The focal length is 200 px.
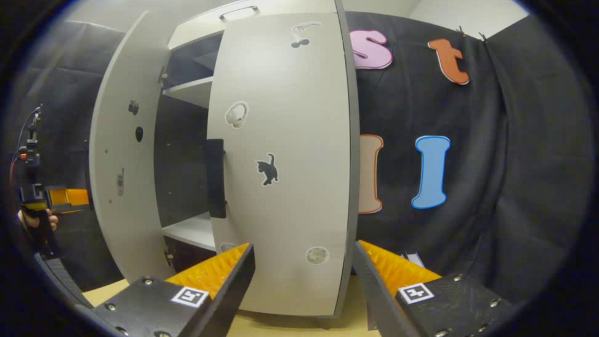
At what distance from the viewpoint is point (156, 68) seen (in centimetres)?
37.8

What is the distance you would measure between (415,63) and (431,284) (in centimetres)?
85.3

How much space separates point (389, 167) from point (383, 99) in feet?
0.93

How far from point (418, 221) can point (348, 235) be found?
522mm

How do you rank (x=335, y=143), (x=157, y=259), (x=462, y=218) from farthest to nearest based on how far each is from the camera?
(x=462, y=218)
(x=157, y=259)
(x=335, y=143)

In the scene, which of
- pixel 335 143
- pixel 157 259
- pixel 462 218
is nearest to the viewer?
pixel 335 143

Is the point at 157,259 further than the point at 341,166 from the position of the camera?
Yes

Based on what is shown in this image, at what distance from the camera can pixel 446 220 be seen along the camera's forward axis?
613mm

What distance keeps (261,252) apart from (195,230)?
1.049 feet

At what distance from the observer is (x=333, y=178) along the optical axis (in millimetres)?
317

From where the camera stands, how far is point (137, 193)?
1.254 ft

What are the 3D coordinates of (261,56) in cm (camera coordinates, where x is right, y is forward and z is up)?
(-7.6, 32.3, 24.8)

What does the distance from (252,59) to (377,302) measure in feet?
1.42

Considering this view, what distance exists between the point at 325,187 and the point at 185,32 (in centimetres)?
66.5

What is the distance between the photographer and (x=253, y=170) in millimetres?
332

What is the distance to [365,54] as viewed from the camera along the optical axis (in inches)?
24.49

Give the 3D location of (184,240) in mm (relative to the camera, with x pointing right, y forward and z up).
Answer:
(-337, 470, -242)

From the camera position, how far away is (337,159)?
1.033 feet

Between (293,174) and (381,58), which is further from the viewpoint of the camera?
(381,58)

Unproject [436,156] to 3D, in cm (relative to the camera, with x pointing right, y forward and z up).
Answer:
(51.2, 60.7, 4.6)

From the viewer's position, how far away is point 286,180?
32.5 cm

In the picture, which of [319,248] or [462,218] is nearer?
[319,248]

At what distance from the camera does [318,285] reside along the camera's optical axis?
12.76 inches
